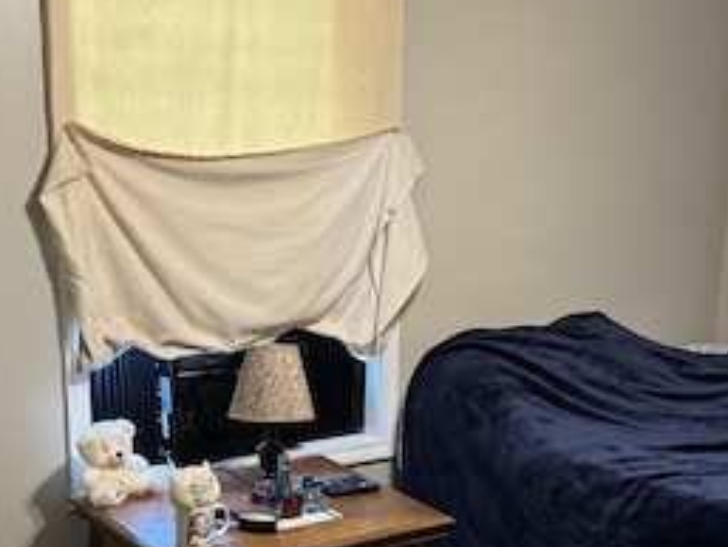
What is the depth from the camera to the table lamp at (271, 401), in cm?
275.0
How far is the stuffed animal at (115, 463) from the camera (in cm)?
283.4
